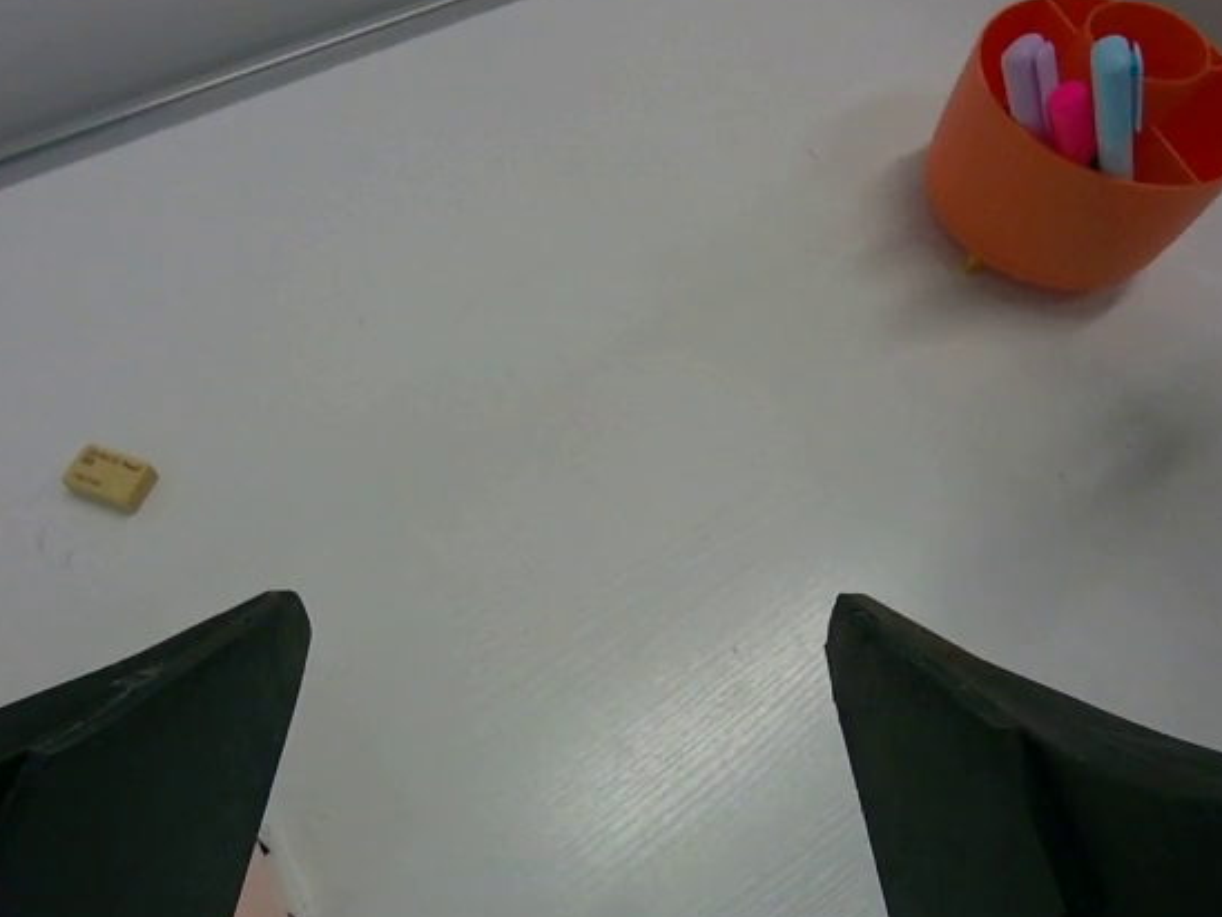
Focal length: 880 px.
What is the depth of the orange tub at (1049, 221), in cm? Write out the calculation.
True size ≈ 14.5 cm
Opposite edges: (977, 43), (1181, 234)
Apparent size = √((1181 − 977)² + (234 − 43)²) = 279 px
Distance = focal length × true size / apparent size = 880 × 14.5 / 279 = 45.7 cm
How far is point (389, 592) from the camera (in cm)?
38.5
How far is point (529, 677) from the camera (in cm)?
37.4
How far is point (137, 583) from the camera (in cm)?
37.8
